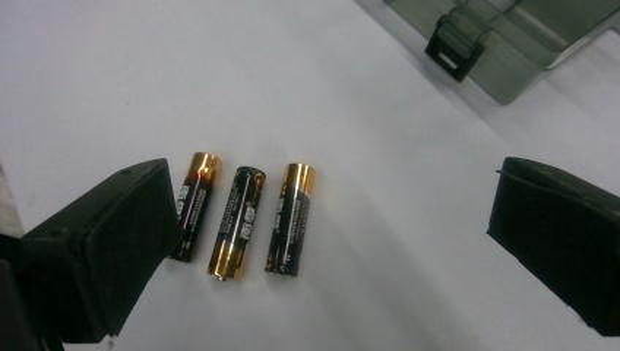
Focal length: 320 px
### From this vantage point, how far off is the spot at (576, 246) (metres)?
0.064 metres

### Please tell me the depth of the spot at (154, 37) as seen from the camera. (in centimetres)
19.2 centimetres

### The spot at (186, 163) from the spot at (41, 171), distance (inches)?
2.9 inches

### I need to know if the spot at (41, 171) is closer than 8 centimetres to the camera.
No

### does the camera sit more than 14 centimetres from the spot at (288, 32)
Yes

